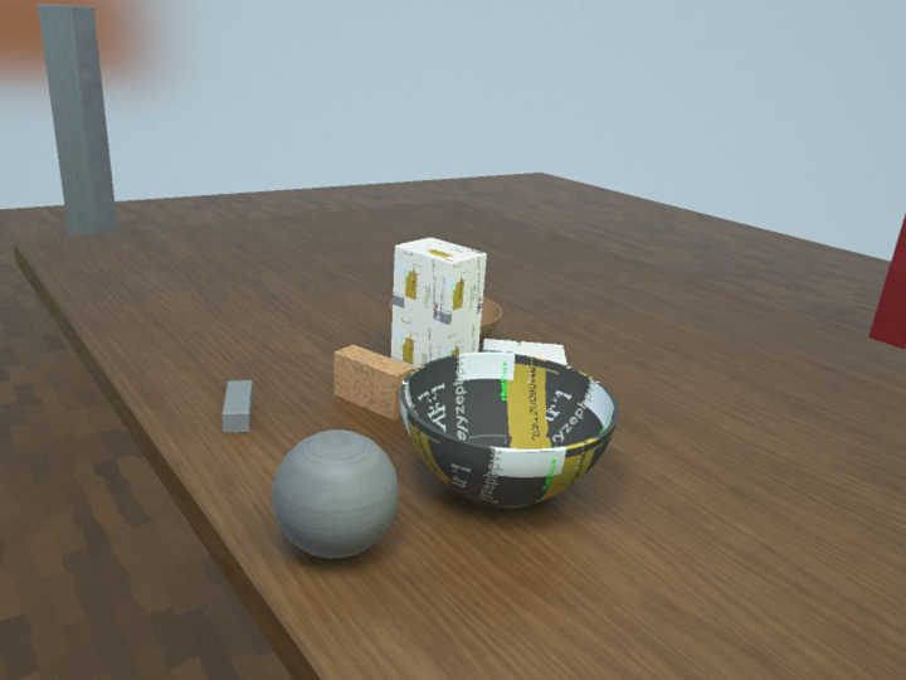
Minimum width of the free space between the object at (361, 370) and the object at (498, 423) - 4.4 centimeters
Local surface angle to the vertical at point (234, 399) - 90°
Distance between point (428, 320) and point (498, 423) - 8.9 centimeters
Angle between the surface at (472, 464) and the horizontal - 76°
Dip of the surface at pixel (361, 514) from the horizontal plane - 77°
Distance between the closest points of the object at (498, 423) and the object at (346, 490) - 2.1 centimeters
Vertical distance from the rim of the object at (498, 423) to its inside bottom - 6.2 centimeters
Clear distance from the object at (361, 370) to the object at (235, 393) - 6.1 centimeters
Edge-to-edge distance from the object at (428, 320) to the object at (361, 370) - 0.6 centimeters
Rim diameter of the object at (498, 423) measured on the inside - 12.6 centimeters
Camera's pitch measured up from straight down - 68°
